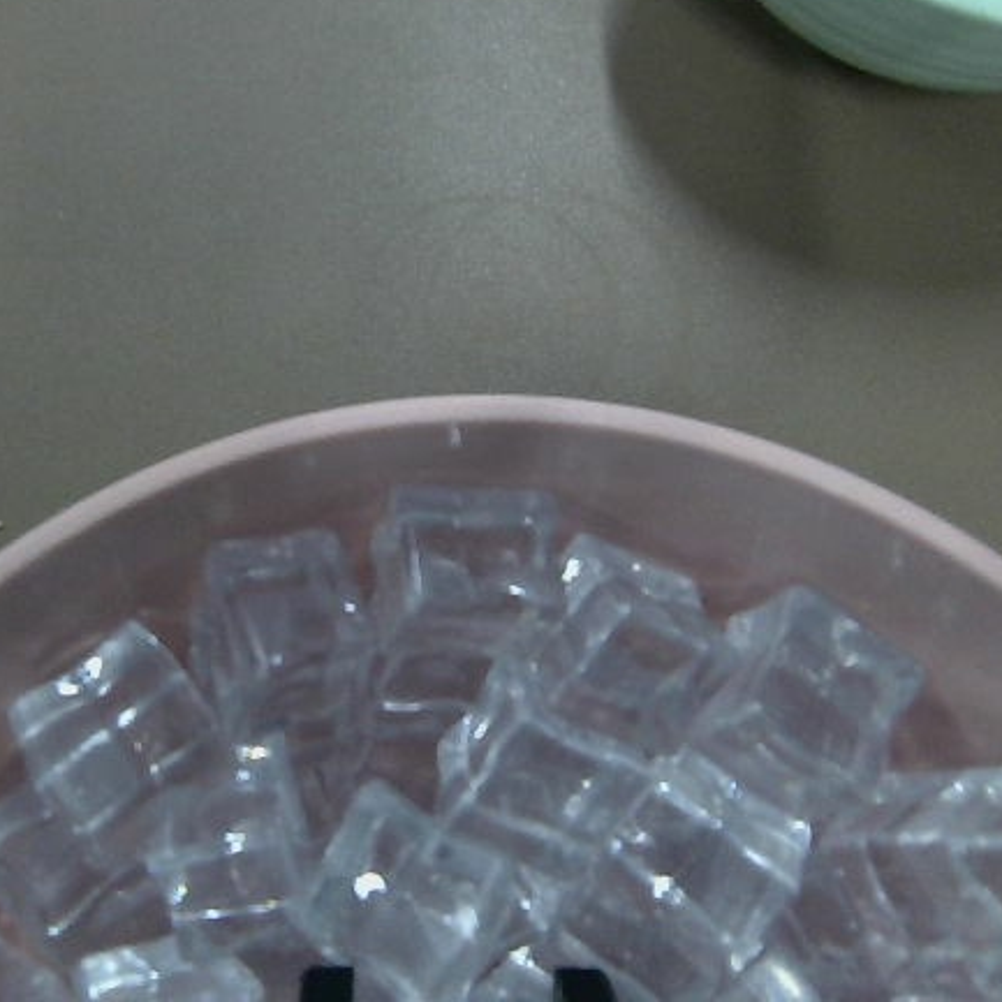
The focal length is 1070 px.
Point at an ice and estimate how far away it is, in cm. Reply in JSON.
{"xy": [799, 723], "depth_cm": 15.2}
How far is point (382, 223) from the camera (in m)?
0.243
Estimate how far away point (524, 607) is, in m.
0.161
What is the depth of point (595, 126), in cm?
24.7
